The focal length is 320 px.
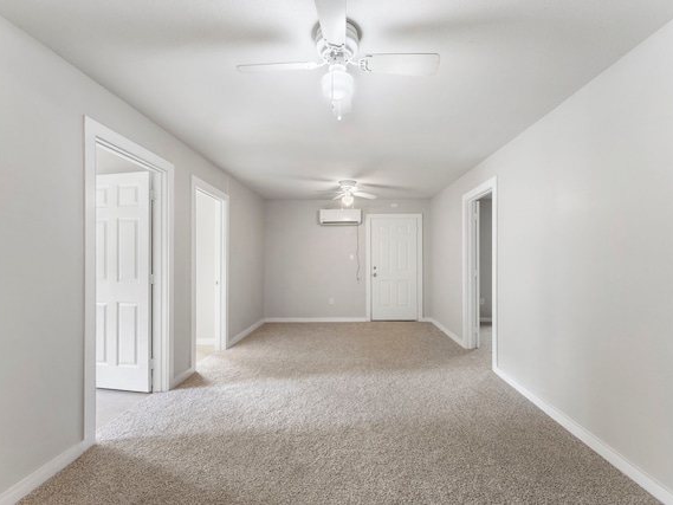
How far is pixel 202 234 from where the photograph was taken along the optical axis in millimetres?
4790

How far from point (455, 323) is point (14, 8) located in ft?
16.4

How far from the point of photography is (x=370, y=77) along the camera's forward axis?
197 centimetres

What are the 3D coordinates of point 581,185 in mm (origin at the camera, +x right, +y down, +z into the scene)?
(1655, -455, 2101)

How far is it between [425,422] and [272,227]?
452 centimetres

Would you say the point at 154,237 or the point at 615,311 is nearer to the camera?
the point at 615,311

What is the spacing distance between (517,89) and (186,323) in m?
3.48

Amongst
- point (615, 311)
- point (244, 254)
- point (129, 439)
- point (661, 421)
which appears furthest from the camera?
point (244, 254)

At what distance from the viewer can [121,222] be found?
2961 millimetres

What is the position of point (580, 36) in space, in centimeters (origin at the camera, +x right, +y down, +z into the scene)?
(123, -110, 157)

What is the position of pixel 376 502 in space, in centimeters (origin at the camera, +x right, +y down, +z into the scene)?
(20, 123, 157)

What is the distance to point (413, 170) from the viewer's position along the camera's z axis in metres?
4.09

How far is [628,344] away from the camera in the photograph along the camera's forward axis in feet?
5.70

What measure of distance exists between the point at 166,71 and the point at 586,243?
9.44 feet

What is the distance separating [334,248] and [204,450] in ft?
14.1

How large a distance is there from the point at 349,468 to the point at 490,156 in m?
3.27

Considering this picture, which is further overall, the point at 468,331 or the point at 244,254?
the point at 244,254

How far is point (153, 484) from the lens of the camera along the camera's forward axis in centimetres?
174

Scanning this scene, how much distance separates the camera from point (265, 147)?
3243mm

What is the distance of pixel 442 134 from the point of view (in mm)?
2881

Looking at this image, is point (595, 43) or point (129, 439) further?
point (129, 439)

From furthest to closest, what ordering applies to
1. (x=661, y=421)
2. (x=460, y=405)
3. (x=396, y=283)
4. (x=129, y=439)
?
(x=396, y=283) → (x=460, y=405) → (x=129, y=439) → (x=661, y=421)

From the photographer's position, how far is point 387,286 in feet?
19.8
